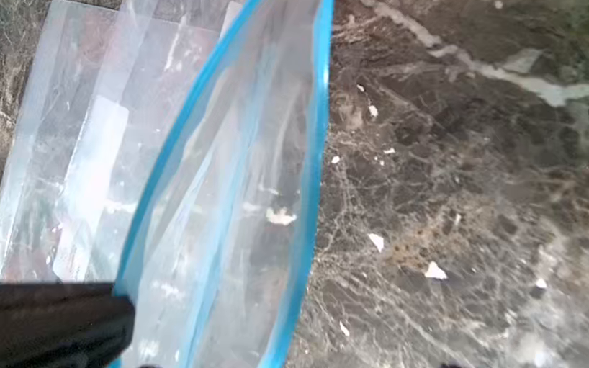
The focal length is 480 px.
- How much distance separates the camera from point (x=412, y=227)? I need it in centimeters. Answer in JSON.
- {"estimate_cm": 20.5}
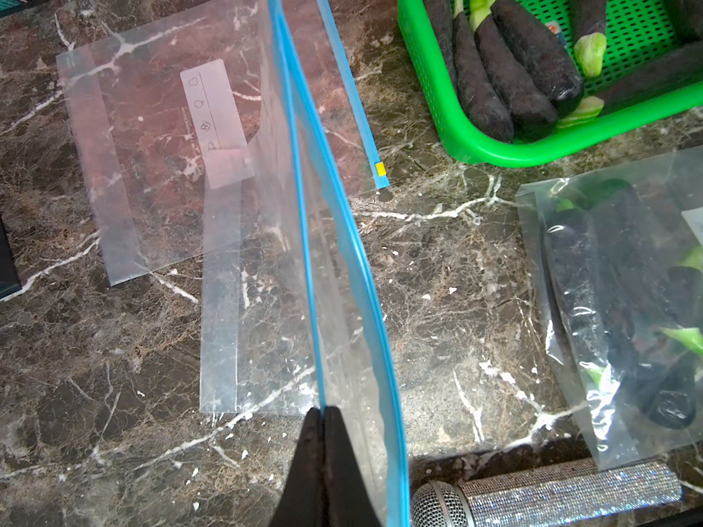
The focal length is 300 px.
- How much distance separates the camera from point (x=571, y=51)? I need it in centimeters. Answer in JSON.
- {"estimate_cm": 35.2}
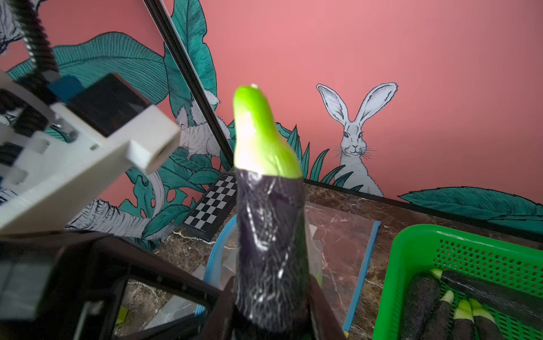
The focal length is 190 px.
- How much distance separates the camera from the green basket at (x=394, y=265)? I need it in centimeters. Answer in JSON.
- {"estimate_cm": 31.6}
